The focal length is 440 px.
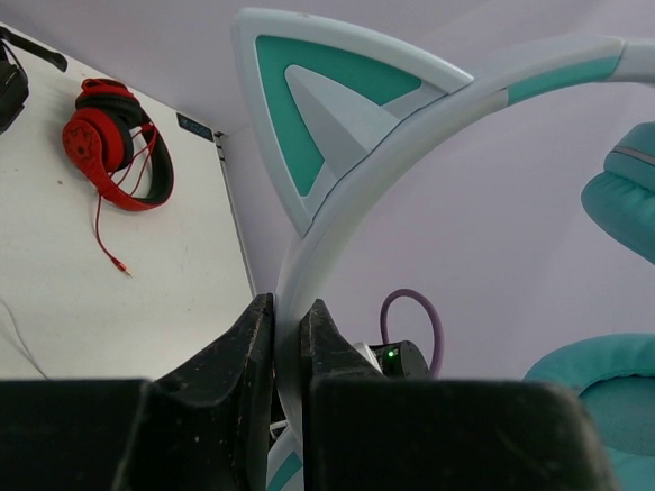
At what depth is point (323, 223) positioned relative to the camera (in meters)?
0.113

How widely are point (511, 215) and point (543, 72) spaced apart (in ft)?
2.368

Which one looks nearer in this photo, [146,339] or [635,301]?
[146,339]

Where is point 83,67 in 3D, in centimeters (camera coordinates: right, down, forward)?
(-37.7, -27.4, 66.6)

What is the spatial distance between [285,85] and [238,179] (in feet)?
3.029

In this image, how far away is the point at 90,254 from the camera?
56.8 cm

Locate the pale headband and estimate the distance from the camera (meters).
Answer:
[428,112], 0.102 meters

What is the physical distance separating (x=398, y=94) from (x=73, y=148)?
0.581 m

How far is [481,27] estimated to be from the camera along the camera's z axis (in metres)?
0.797

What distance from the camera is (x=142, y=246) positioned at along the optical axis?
657mm

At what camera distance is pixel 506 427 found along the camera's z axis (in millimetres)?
34

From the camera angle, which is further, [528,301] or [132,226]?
[528,301]

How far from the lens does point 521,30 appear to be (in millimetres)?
767

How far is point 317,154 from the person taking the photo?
108 mm

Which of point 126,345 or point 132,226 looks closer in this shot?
point 126,345

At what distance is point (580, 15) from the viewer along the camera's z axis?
0.732 metres

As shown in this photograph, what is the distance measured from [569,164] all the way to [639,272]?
7.78 inches

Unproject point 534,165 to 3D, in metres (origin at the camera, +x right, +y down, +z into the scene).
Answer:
(0.347, -0.134, 0.758)
